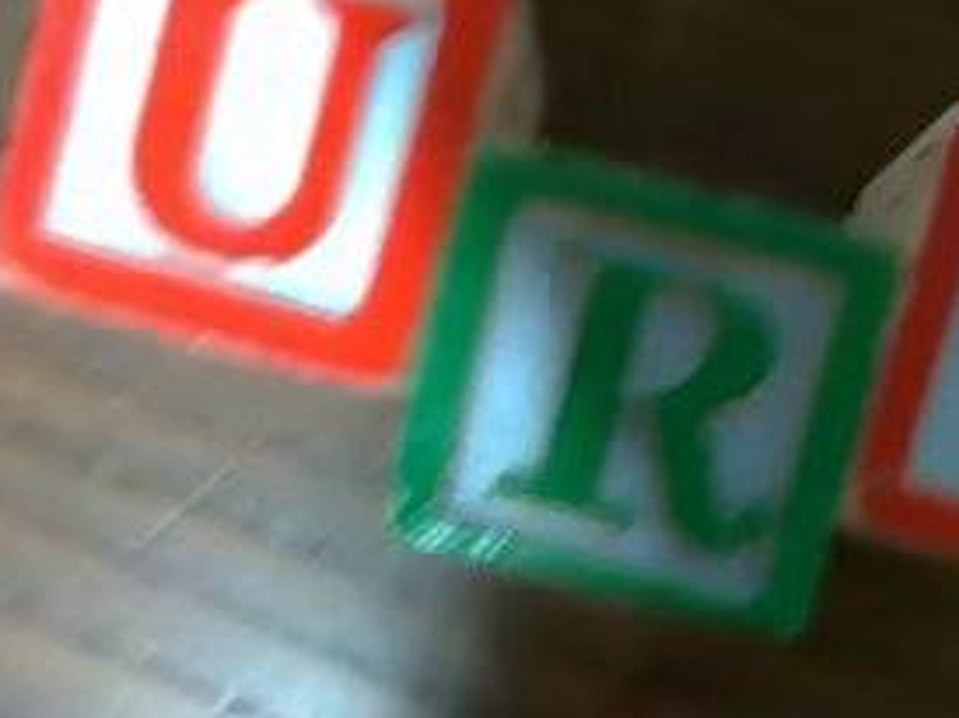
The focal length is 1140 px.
> The block seen at 649,366 — depth?
about 76 millimetres
> width check, the block seen at 649,366 vs 60 millimetres: is it wider
no
